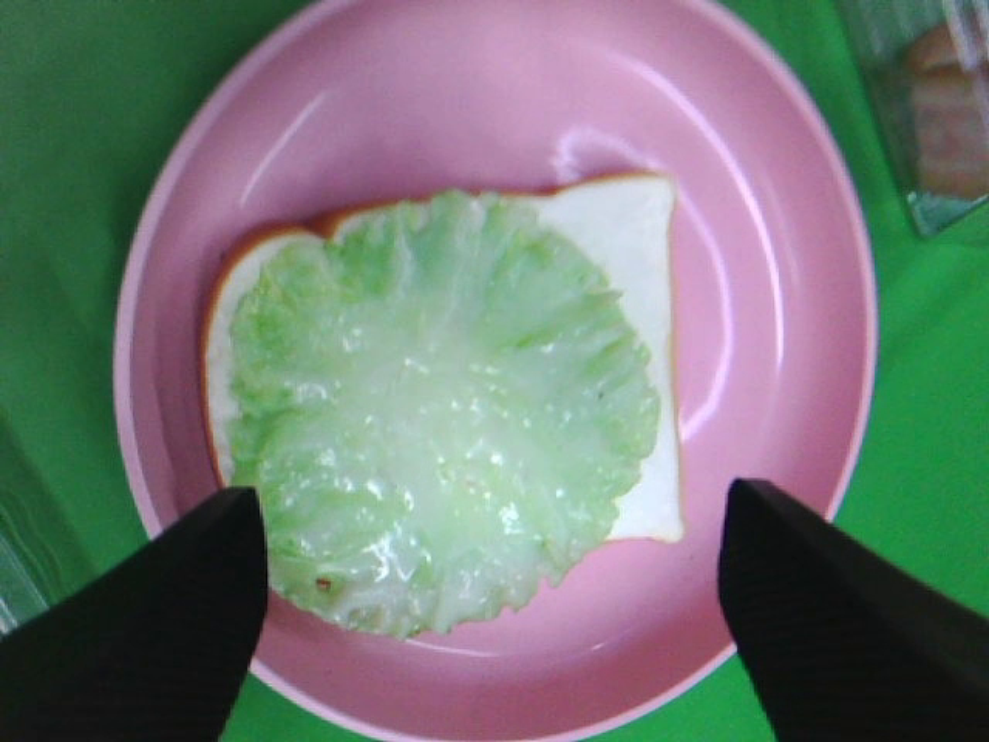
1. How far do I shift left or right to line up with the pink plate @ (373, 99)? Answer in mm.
Left 29 millimeters
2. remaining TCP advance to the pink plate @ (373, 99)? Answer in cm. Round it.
11 centimeters
